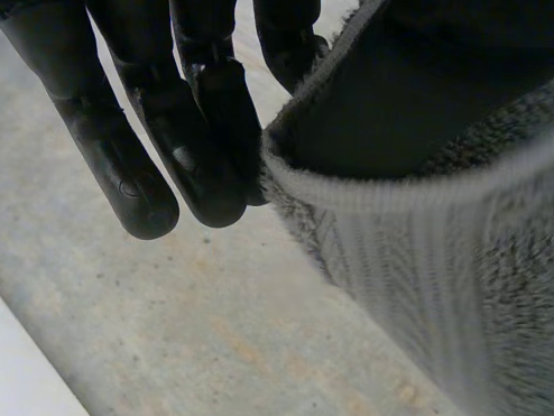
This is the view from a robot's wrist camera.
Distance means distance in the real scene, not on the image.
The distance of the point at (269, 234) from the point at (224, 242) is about 6.6 centimetres.
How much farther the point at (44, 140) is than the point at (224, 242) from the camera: 13.9 centimetres.
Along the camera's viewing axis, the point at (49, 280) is 68.4 centimetres out.
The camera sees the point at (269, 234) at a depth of 60.6 centimetres.
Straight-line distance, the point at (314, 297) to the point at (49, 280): 42.7 centimetres.
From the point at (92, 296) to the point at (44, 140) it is 30.0 centimetres.
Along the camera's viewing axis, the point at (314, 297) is 56.5 centimetres out.
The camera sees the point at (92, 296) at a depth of 65.6 centimetres.
